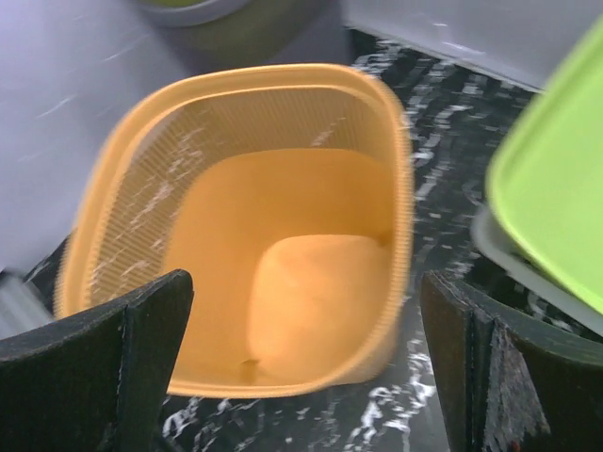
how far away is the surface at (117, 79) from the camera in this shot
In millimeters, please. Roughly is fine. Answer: roughly 687 mm
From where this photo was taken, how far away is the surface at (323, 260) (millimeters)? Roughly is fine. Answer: roughly 575 mm
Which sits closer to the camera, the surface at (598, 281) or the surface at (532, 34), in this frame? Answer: the surface at (598, 281)
